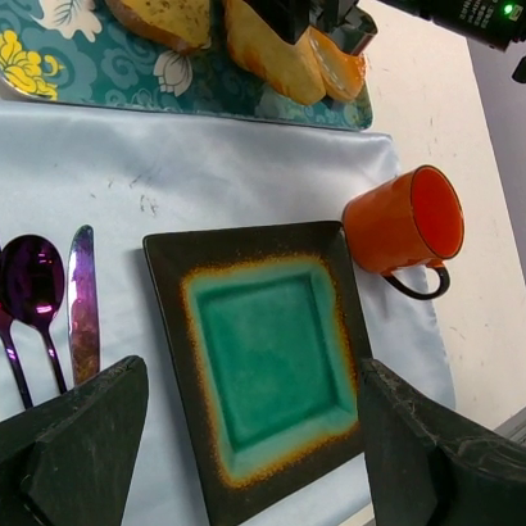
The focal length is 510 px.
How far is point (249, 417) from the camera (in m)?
0.386
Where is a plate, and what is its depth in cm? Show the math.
Pixel: (267, 364)
Opposite edges: (241, 229), (303, 487)
Size in pixels = sqrt((303 - 241)^2 + (487 - 229)^2) = 265 px
Physical size: about 20.7 cm
Distance from the camera = focal length * physical size / size in pixels = 510 * 20.7 / 265 = 39.8 cm
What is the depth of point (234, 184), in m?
0.413
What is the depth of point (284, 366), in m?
0.417
